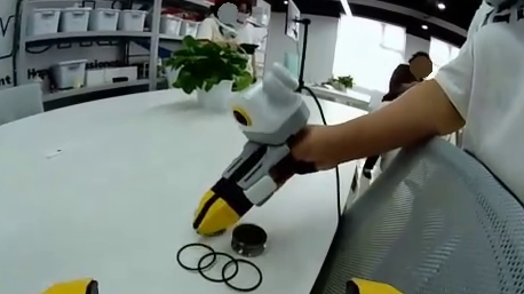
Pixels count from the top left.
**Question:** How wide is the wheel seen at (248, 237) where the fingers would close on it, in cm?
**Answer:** 3.9 cm

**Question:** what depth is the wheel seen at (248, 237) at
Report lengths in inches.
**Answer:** 10.9 in

